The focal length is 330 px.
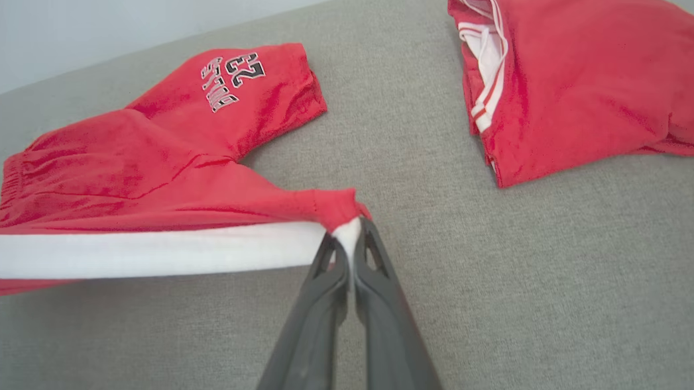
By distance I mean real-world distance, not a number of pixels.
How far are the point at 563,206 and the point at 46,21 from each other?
2.846ft

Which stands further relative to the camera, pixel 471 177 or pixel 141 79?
pixel 141 79

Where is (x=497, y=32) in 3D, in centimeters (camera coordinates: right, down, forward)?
(12.3, -13.4, 26.7)

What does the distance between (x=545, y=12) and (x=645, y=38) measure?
0.262ft

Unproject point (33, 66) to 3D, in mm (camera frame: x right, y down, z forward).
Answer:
(-640, -263, 674)

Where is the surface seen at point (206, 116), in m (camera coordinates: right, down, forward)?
(-0.125, -0.069, 0.297)

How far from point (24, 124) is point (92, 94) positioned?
100mm

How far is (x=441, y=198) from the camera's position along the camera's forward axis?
0.237m

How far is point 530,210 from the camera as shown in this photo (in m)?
0.220

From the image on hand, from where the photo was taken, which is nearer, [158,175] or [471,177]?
[471,177]

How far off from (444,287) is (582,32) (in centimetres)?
23.2

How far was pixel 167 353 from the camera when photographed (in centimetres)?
22.7

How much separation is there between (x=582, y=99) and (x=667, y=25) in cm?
11.4

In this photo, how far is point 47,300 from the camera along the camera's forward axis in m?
0.266

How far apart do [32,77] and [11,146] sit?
1.440ft

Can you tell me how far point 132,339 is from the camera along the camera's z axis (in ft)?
0.779

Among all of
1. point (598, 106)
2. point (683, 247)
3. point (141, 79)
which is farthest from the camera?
point (141, 79)

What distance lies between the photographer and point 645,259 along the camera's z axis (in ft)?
0.626

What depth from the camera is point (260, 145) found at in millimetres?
296

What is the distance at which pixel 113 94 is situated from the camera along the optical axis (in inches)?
15.81

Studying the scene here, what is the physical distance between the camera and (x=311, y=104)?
0.981 feet

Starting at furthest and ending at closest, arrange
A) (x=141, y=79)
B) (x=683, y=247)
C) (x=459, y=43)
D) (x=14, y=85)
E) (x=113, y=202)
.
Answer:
(x=14, y=85) → (x=141, y=79) → (x=459, y=43) → (x=113, y=202) → (x=683, y=247)

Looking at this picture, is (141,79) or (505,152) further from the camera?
(141,79)
